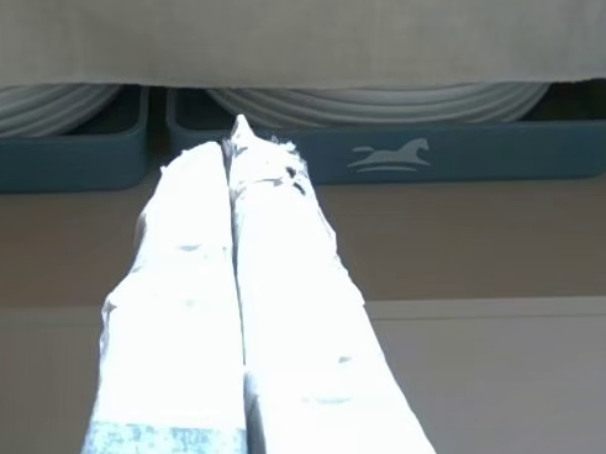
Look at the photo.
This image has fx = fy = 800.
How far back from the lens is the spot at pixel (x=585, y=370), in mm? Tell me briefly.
Depth: 447 millimetres.

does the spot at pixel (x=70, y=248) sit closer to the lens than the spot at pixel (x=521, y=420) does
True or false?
True.

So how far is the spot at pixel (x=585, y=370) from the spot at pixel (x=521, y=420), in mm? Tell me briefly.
roughly 48 millimetres

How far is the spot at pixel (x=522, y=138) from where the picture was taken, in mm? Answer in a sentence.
I'd say 442 millimetres.

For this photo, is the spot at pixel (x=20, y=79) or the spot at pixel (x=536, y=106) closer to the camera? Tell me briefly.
The spot at pixel (x=20, y=79), it seems.

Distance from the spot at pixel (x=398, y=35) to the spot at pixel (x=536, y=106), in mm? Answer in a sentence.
I'd say 104 millimetres.

